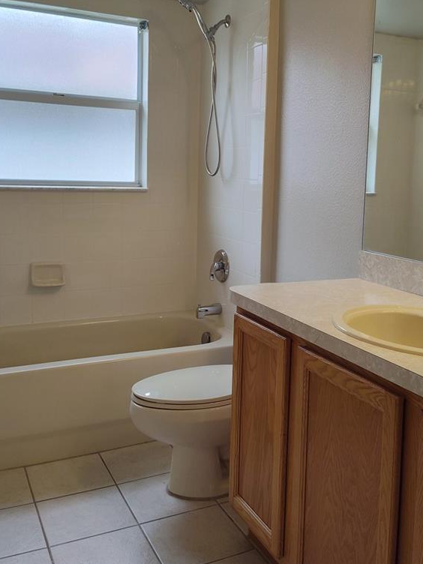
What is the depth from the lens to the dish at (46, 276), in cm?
309.0
